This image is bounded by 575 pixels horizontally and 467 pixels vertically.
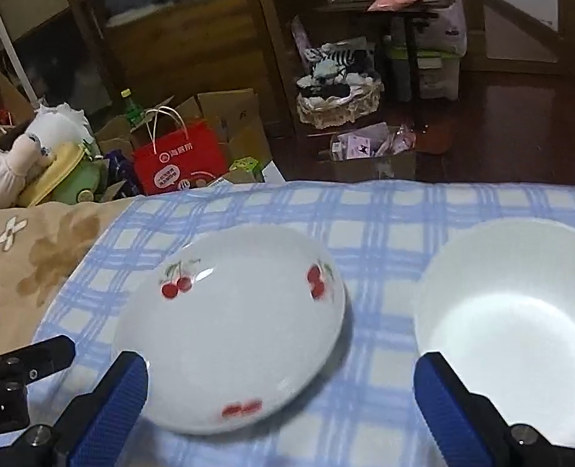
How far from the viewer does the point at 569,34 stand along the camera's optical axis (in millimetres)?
1287

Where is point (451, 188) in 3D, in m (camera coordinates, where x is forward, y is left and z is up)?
(0.336, -0.154, 0.044)

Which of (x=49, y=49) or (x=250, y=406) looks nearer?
(x=250, y=406)

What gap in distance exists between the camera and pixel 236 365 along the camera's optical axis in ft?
0.86

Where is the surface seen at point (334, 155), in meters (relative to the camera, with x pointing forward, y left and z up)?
(1.068, -0.135, 0.222)

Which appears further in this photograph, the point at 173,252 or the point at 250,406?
the point at 173,252

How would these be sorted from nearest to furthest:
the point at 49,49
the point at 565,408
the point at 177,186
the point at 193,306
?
the point at 565,408
the point at 193,306
the point at 177,186
the point at 49,49

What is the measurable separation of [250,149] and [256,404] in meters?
1.03

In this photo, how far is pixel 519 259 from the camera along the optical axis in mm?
220

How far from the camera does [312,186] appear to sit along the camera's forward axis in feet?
1.29

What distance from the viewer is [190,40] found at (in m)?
1.25

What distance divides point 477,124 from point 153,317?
4.403ft

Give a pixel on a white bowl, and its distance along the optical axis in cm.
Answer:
(530, 325), 22.0 cm

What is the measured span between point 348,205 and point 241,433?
218 millimetres

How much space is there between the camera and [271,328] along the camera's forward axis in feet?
0.91

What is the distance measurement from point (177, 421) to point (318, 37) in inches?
55.83

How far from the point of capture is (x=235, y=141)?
1117 mm

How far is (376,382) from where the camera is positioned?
0.23 metres
